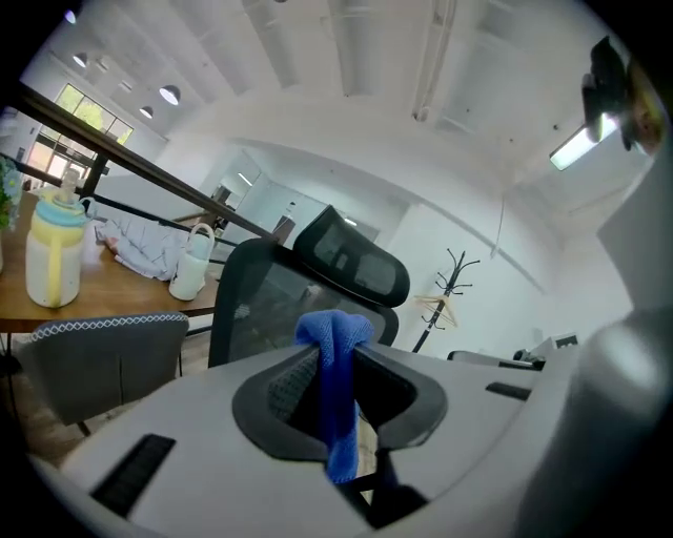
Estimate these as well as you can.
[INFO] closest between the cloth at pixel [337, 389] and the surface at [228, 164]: the cloth at pixel [337, 389]
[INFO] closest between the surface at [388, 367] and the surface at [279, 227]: the surface at [388, 367]
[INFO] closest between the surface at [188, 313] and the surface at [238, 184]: the surface at [188, 313]
